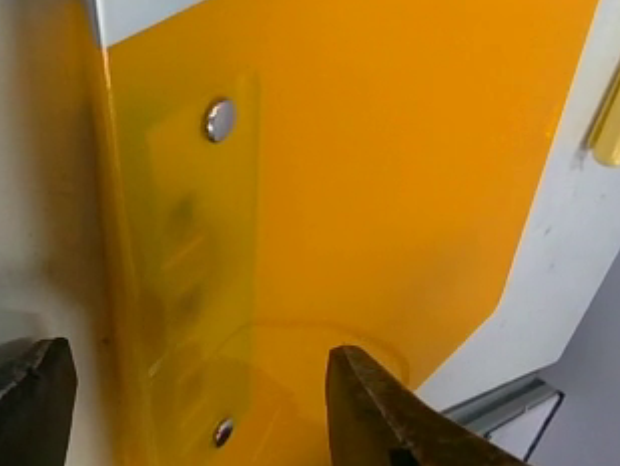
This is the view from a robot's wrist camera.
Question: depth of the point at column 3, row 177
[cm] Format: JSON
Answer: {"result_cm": 12.1}

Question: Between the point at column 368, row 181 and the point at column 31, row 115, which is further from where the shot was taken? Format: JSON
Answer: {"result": "point at column 368, row 181"}

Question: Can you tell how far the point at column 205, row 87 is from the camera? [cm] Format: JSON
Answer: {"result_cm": 13.7}

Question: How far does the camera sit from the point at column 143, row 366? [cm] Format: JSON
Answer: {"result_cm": 15.6}

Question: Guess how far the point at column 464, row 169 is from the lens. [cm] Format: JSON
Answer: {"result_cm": 26.5}

